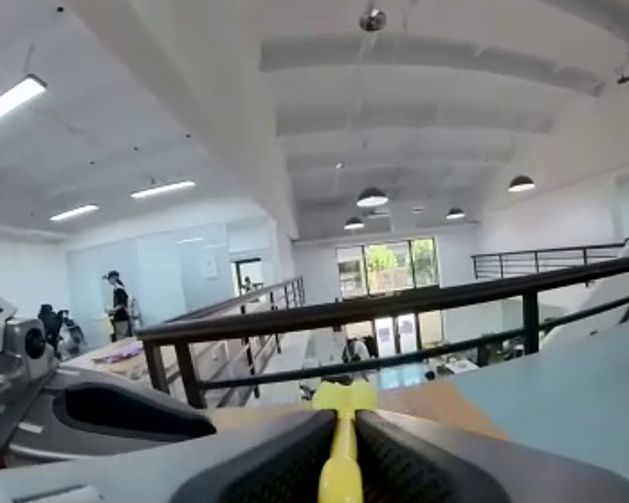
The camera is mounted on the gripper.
- Which has the larger depth value, point (581, 215) or point (530, 65)? Answer in a sentence.
- Between point (581, 215) and point (530, 65), the one lying at greater depth is point (581, 215).
- Find the distance between point (247, 38) and the camera. Measure in m. Answer in a sentence.
- The z-distance from the camera to point (247, 38) is 2.75 m.
- Compare point (482, 431) with point (530, 100): which one is closer to the camera? Answer in a sentence.
- Of point (482, 431) and point (530, 100), the shallower in depth is point (482, 431).
- Distance, point (581, 215) to point (482, 431)? Measure in m. Answer in a sentence.
- Point (482, 431) lies at a distance from point (581, 215) of about 6.23 m.
- Tell me how far into the scene point (141, 195) sits, measured from the camera. Measure in m. Answer in a sentence.
- From the viewpoint of this photo, point (141, 195) is 4.68 m away.
- Distance of point (141, 195) relative to point (530, 65)? Measure in m. Answer in a sentence.
- A straight line from point (530, 65) to point (141, 195) would be 6.94 m long.
